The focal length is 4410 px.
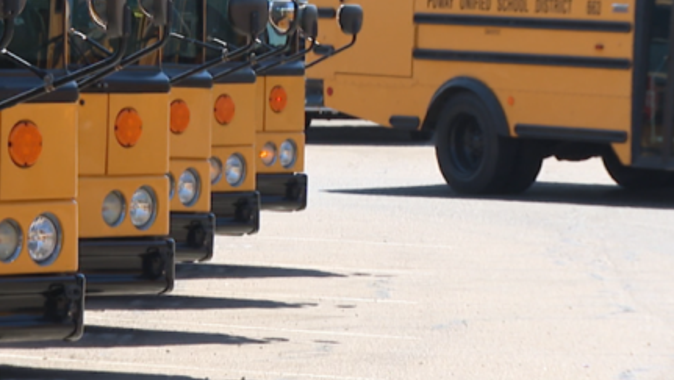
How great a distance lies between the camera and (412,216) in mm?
34491

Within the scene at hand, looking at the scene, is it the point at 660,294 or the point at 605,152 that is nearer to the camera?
the point at 660,294

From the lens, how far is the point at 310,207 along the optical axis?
36.0 meters

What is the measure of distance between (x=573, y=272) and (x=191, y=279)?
2.33 m

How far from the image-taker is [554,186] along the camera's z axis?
134 feet

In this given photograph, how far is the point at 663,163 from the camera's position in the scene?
3621cm

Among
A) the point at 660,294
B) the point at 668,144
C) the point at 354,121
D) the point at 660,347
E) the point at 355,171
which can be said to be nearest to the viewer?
the point at 660,347

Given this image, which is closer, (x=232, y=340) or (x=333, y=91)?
(x=232, y=340)

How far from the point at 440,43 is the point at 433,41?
0.11m

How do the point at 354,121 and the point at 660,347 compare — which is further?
the point at 354,121

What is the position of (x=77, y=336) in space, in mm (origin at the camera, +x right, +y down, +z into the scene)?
(-965, 547, 16383)

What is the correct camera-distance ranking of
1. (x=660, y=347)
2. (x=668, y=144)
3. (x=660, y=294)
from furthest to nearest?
(x=668, y=144) > (x=660, y=294) > (x=660, y=347)

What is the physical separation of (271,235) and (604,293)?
750cm

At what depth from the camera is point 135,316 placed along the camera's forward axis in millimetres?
22822

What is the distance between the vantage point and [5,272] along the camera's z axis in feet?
52.1

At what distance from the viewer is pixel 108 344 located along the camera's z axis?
20509 millimetres

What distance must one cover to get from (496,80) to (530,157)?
954 mm

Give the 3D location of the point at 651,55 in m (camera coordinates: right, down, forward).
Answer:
(2.59, -1.11, 36.42)

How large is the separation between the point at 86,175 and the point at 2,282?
11.4 feet

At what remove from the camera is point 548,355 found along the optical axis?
20.1 meters

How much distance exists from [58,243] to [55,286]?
170 millimetres

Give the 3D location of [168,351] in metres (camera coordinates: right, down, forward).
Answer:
(-0.77, 0.74, 20.20)

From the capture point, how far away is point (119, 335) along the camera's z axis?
2124cm
